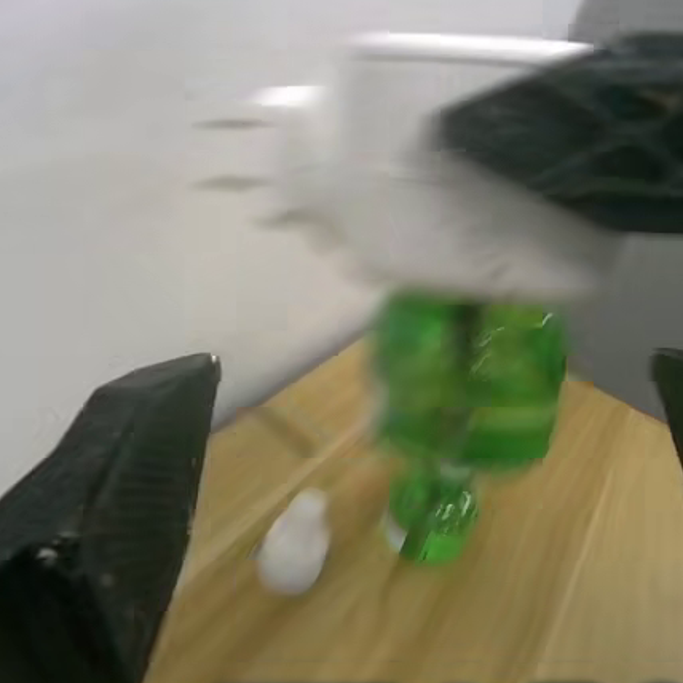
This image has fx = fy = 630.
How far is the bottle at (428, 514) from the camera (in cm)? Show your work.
Actual size: about 4.2 cm
Endpoints: (388, 509), (475, 520)
Size in the image = sqrt((475 - 388)^2 + (520 - 509)^2) = 88 px
Depth = focal length * actual size / size in the image = 630 * 4.2 / 88 = 30.1 cm
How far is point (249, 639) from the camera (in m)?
0.239
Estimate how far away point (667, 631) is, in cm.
28.5
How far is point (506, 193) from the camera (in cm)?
9.3
